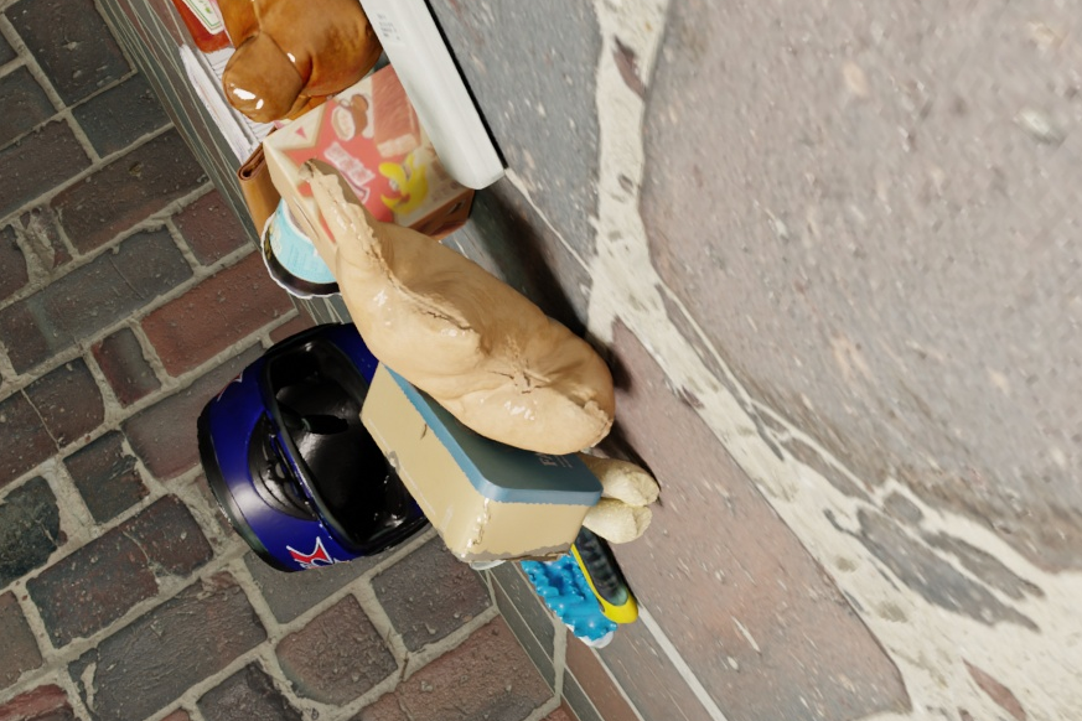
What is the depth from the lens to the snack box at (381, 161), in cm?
70.1
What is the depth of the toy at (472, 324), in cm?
61.5
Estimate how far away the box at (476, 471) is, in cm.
69.7
